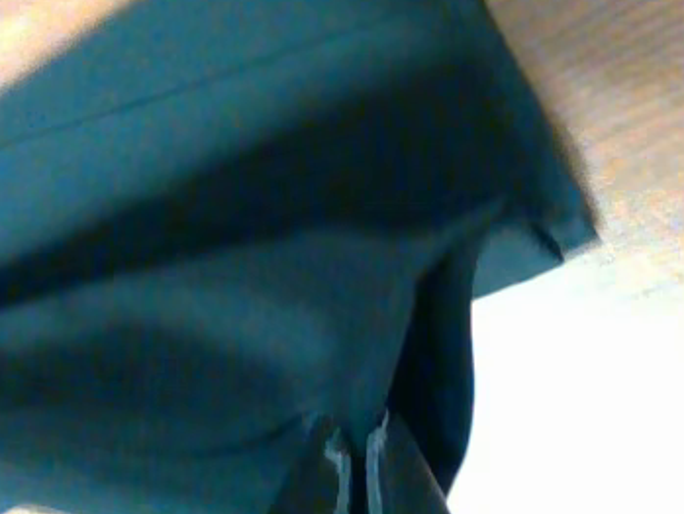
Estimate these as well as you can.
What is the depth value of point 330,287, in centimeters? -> ~19.3cm
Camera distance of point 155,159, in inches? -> ~8.1in
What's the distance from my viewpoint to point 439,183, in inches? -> ~7.0in
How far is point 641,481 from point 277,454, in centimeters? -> ~11.2cm
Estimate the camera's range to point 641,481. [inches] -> ~7.1in
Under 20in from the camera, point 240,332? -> Yes
